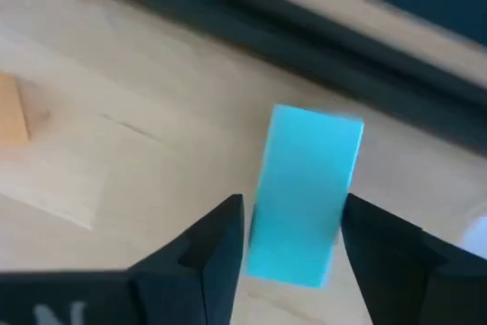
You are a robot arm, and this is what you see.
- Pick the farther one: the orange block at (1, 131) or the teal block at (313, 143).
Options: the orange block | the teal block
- the orange block
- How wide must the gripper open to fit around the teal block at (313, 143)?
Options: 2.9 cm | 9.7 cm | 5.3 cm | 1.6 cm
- 2.9 cm
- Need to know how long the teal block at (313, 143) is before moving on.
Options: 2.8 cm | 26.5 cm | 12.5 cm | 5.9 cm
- 5.9 cm
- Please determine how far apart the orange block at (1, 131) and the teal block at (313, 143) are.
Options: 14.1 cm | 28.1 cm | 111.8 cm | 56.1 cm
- 14.1 cm
